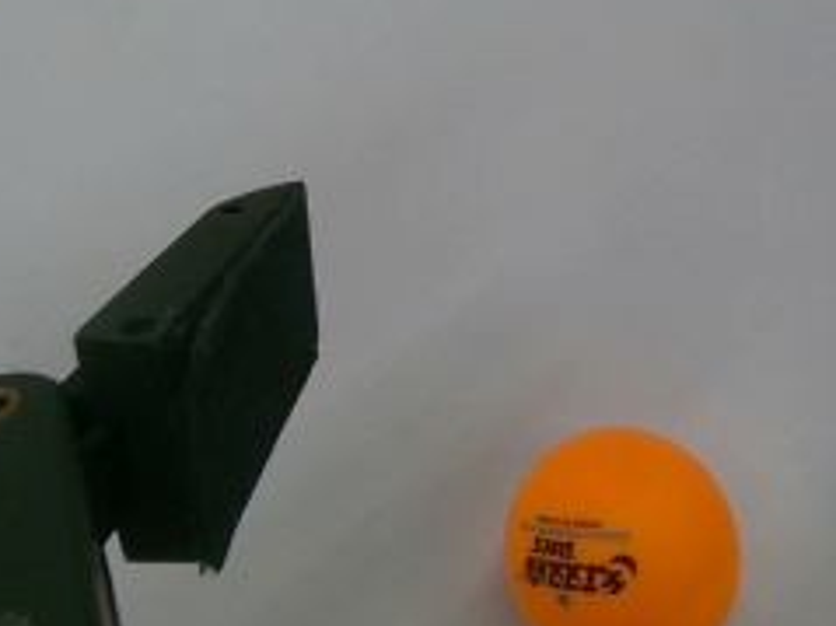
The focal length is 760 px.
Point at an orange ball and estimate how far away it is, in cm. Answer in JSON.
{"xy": [624, 533], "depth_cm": 11.5}
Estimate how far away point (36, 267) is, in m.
0.177
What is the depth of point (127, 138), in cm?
20.1
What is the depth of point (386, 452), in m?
0.158
